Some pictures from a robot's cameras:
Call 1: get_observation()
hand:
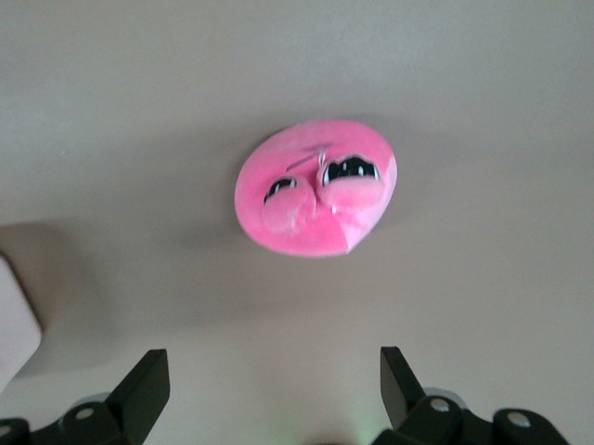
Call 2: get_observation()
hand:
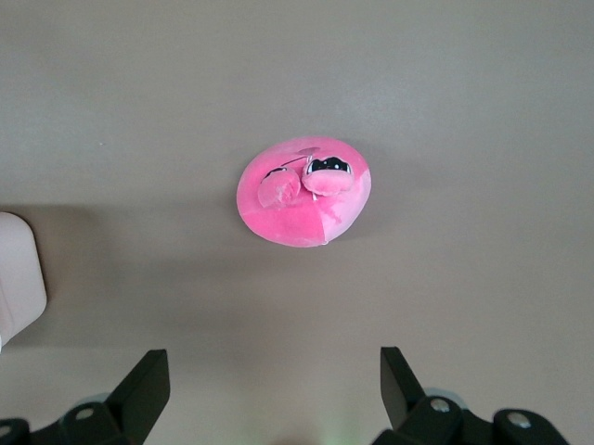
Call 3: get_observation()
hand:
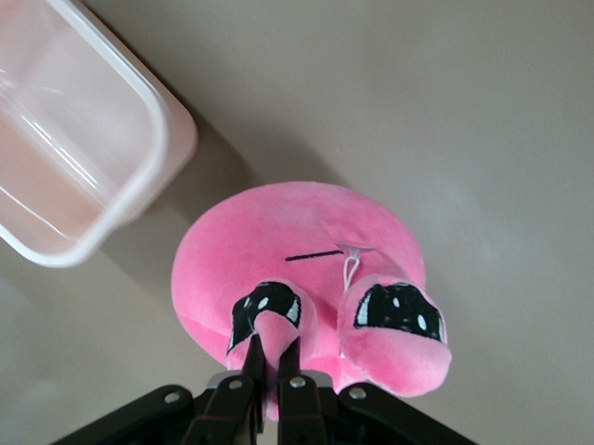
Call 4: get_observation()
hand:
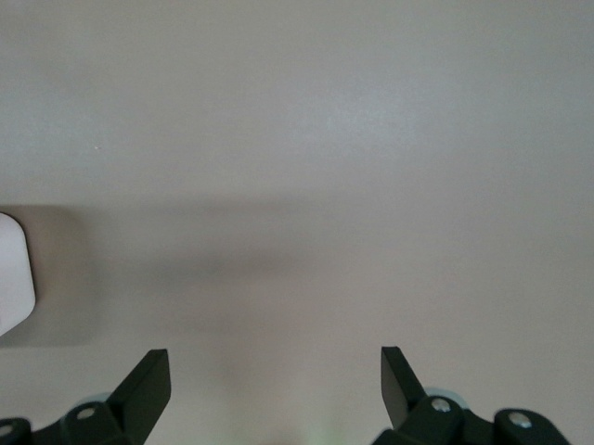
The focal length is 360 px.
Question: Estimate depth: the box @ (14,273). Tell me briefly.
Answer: The scene depth at the box @ (14,273) is 55.9 cm.

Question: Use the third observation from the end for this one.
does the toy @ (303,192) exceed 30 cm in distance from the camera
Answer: Yes.

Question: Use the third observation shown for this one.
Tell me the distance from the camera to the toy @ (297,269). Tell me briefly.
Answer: The toy @ (297,269) lies at roughly 20.0 cm from the camera.

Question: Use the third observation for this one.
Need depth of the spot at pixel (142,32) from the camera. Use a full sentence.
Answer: The camera is separated from the spot at pixel (142,32) by 45.3 cm.

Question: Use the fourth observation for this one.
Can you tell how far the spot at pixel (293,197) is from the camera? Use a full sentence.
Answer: The estimated depth of the spot at pixel (293,197) from the camera is 58.6 cm.

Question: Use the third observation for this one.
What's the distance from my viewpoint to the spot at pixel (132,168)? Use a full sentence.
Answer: The range from the camera to the spot at pixel (132,168) is 49.2 cm.

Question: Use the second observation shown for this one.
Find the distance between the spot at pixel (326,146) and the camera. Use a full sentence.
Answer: The camera sees the spot at pixel (326,146) at a depth of 45.7 cm.

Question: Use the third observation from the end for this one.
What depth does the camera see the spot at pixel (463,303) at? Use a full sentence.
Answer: Seen from the camera, the spot at pixel (463,303) lies at a depth of 60.9 cm.

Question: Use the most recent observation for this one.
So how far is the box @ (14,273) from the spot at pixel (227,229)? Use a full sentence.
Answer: The vector from the box @ (14,273) to the spot at pixel (227,229) has a length of 33.8 cm.

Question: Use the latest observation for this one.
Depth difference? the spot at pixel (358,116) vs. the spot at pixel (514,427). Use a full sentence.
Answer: Along the optical axis, the spot at pixel (358,116) lies beyond the spot at pixel (514,427) by 46.7 cm.

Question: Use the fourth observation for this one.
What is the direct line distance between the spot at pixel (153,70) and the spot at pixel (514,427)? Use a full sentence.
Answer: The spot at pixel (514,427) lies at a distance from the spot at pixel (153,70) of about 61.2 cm.

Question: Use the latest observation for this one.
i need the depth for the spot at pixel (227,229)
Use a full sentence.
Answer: As far as I can tell, the spot at pixel (227,229) is 59.9 cm from the camera.

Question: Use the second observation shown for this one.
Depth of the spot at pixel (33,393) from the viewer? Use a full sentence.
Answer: Looking through the camera, the spot at pixel (33,393) is about 67.2 cm away.

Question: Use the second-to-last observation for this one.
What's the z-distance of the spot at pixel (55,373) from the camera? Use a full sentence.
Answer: Looking through the camera, the spot at pixel (55,373) is about 58.8 cm away.

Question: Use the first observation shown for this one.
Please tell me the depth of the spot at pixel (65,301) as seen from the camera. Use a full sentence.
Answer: Looking through the camera, the spot at pixel (65,301) is about 54.8 cm away.

